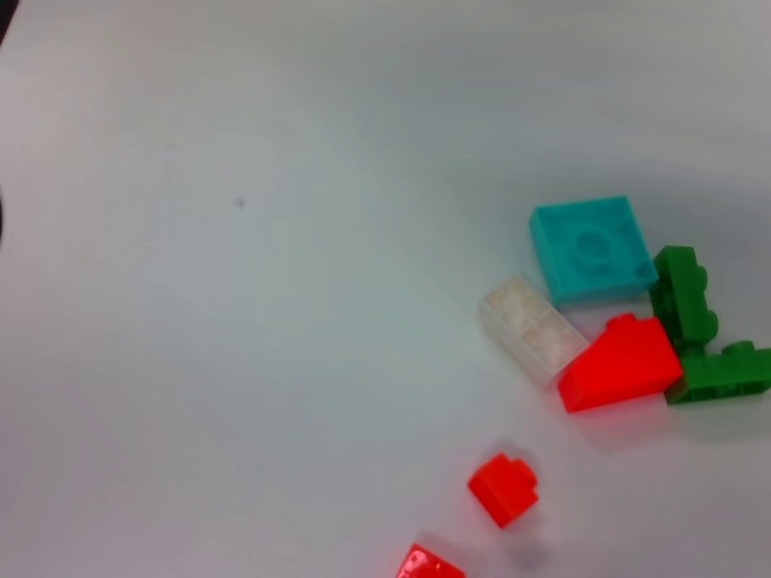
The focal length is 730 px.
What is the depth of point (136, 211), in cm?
23.7
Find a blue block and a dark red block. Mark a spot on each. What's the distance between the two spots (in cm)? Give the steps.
Blue block: pixel (590, 243), depth ≈ 23.2 cm
Dark red block: pixel (418, 559), depth ≈ 19.3 cm
Gap across the image ≈ 10.2 cm
Depth gap = 23.2 − 19.3 = 3.9 cm
Distance = √(gap across the image² + depth gap²) = √(10.2² + 3.9²) = 10.9 cm
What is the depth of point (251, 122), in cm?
25.6
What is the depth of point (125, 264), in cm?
22.8
